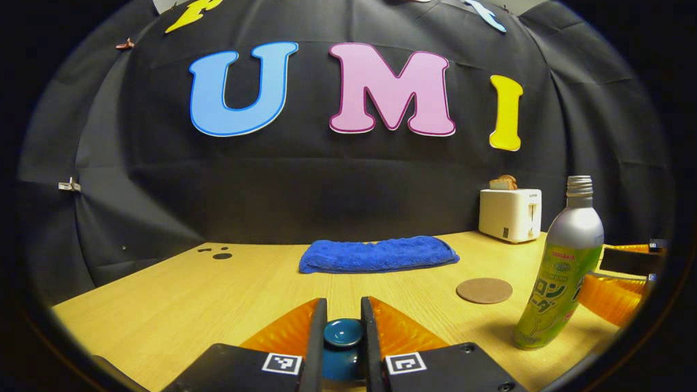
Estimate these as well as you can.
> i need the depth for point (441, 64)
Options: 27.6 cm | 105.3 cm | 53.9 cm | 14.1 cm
53.9 cm
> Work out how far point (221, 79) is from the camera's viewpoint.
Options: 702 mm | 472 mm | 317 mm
472 mm
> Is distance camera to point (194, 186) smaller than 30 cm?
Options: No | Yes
No
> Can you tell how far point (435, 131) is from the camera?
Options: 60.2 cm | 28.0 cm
60.2 cm
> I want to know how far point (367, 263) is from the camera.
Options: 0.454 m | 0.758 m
0.454 m
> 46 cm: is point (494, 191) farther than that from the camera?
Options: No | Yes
Yes
